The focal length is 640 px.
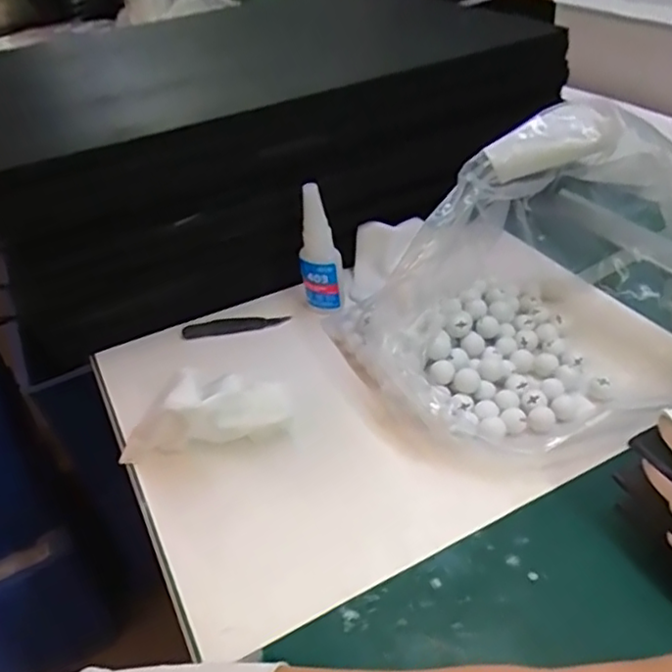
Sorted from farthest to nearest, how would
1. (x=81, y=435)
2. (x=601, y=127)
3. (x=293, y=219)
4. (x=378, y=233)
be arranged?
(x=81, y=435)
(x=378, y=233)
(x=293, y=219)
(x=601, y=127)

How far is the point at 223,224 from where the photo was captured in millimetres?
496

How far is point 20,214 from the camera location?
405 mm

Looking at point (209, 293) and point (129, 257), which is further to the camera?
point (209, 293)

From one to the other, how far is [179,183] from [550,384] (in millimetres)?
293

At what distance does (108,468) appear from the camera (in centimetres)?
102.6

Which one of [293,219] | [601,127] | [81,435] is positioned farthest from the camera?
[81,435]

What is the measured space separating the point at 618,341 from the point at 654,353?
2.6 centimetres

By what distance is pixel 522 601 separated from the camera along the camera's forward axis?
32.6 centimetres

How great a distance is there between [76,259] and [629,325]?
395 mm

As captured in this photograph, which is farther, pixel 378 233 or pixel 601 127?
pixel 378 233

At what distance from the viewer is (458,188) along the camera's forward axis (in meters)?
0.429

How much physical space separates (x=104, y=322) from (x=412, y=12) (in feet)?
2.432

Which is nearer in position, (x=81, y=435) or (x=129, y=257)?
(x=129, y=257)

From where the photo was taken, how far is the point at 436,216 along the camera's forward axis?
17.06 inches

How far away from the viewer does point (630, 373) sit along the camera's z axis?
450 millimetres

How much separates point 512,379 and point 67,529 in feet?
2.889

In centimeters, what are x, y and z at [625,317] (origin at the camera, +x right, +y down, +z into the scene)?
(21.1, -1.3, 47.1)

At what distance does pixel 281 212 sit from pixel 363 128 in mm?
94

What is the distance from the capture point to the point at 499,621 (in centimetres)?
31.9

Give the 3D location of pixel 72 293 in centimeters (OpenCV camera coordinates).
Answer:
(-19.3, -3.1, 47.4)

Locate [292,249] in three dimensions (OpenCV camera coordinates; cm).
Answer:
(-3.6, -7.2, 53.6)

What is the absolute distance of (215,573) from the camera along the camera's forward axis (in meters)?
0.426
